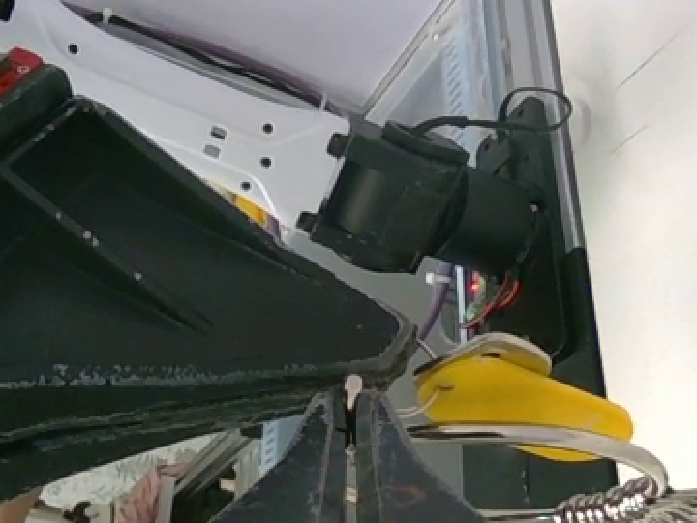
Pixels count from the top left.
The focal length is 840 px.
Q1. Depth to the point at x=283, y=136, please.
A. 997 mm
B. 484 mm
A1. B.

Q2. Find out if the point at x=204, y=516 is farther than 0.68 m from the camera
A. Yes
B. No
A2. A.

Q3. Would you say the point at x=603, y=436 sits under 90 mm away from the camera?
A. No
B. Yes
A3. A.

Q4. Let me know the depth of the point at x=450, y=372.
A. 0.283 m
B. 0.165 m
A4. B.

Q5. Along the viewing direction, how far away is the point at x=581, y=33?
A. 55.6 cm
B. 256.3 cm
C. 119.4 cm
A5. A.

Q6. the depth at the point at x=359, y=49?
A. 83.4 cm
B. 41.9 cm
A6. A.

